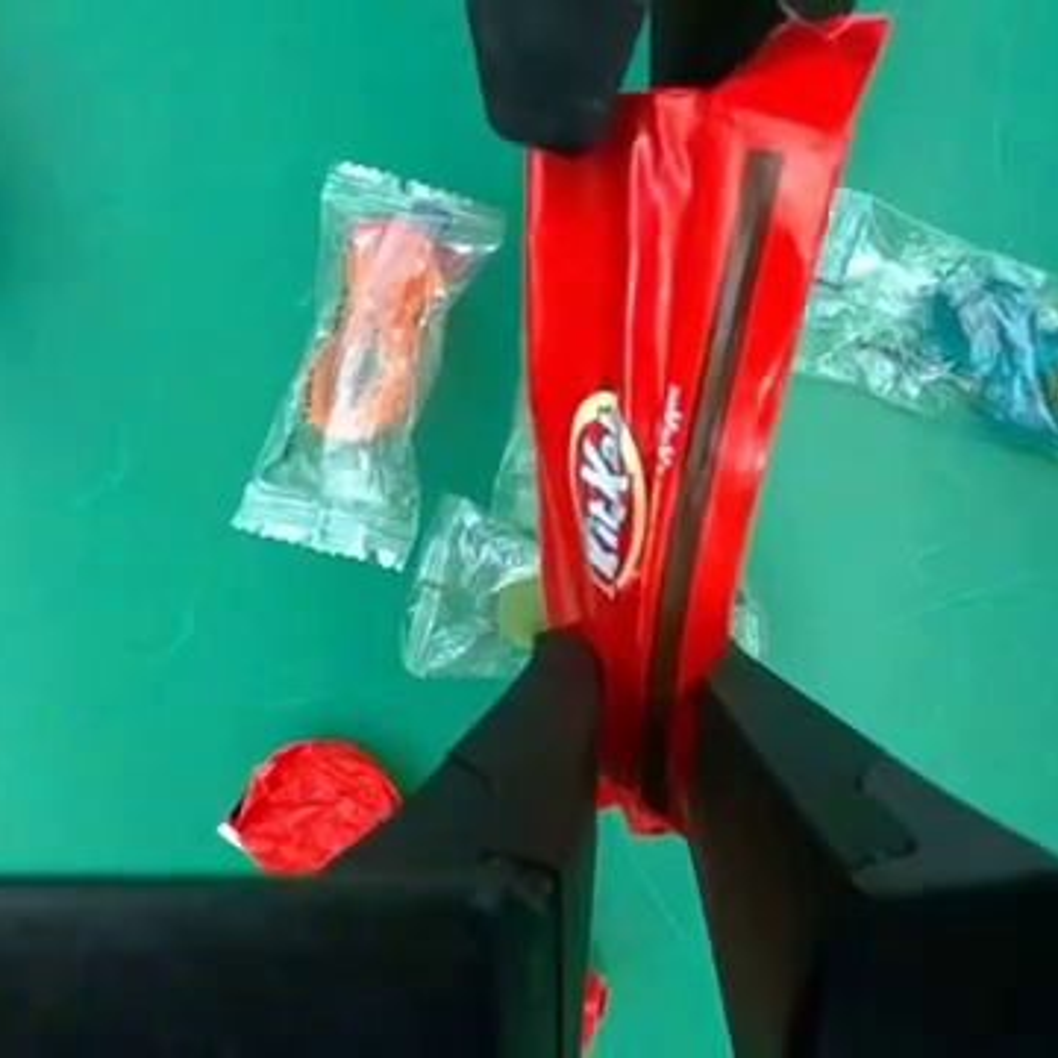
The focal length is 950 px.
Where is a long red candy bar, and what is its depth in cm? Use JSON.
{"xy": [671, 383], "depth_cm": 8.7}
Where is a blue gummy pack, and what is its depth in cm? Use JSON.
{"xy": [988, 342], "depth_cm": 19.1}
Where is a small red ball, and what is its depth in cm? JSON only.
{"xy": [312, 800], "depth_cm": 18.8}
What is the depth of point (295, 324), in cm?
19.9
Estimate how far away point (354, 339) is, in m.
0.18
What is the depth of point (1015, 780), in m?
0.20
